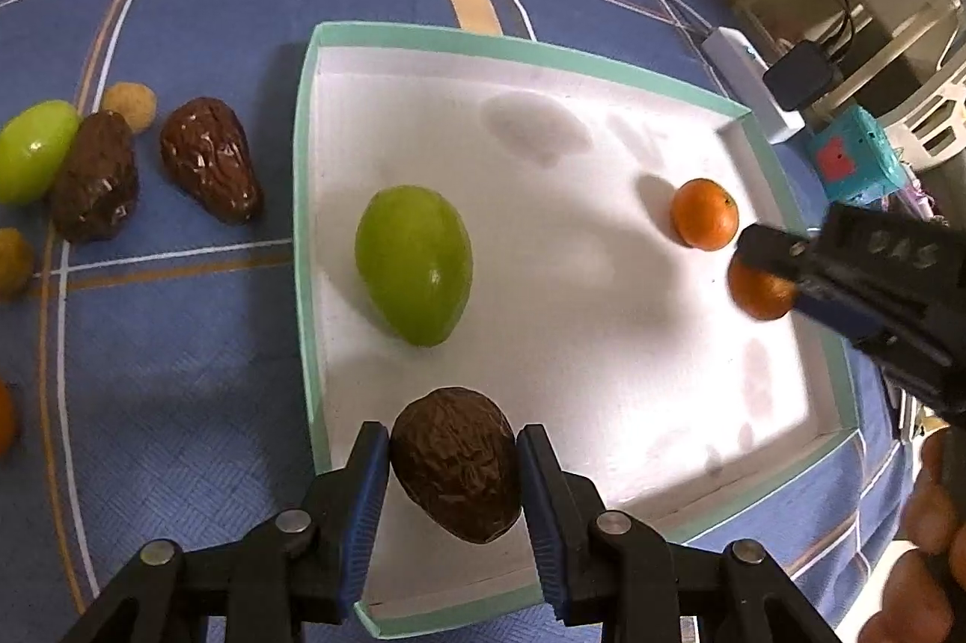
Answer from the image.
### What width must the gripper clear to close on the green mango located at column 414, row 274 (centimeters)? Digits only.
3.7

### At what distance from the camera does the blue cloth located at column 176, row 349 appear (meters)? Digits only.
0.142

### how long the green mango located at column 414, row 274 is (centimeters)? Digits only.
5.3

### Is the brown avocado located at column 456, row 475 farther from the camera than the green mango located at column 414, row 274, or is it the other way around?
green mango

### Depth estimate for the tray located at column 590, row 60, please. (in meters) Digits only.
0.212

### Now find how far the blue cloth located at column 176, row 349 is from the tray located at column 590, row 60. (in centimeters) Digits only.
23.8

